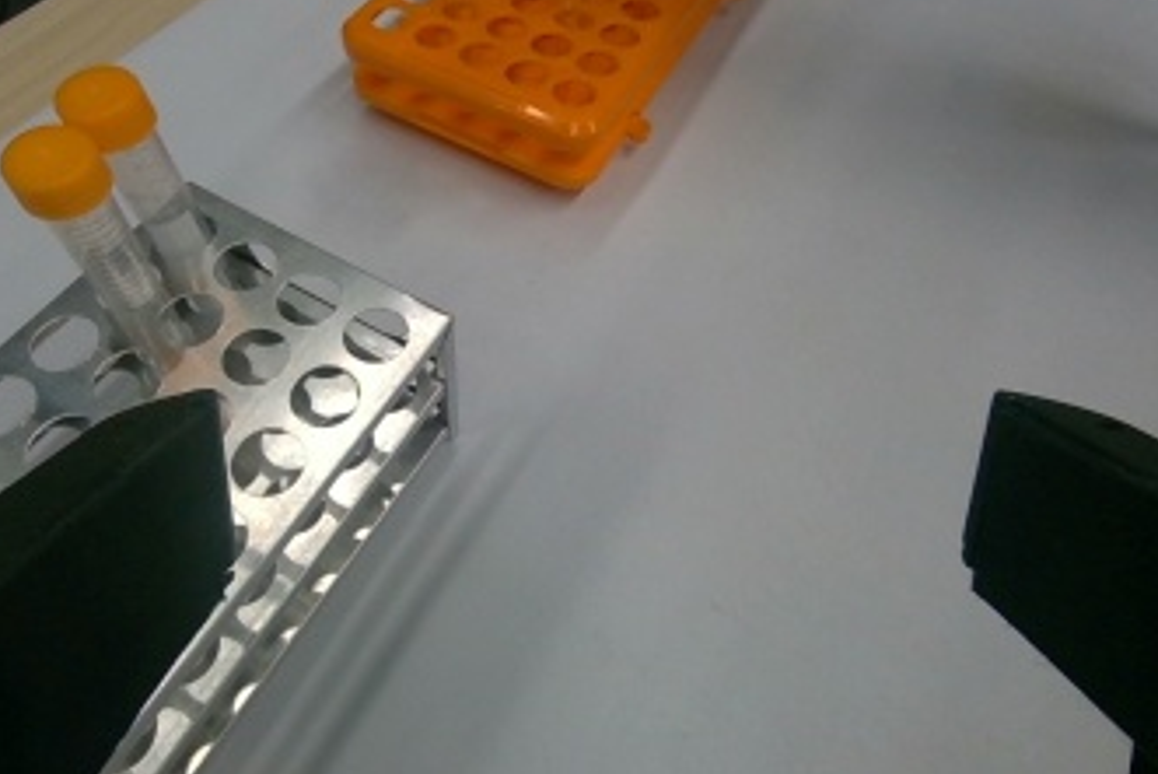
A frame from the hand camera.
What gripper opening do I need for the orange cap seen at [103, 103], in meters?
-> 0.017 m.
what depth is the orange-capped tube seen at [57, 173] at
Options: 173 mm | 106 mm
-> 173 mm
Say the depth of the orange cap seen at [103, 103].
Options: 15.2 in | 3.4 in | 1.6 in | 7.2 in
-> 7.2 in
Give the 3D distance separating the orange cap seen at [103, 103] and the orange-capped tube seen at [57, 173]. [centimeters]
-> 2.3 cm.
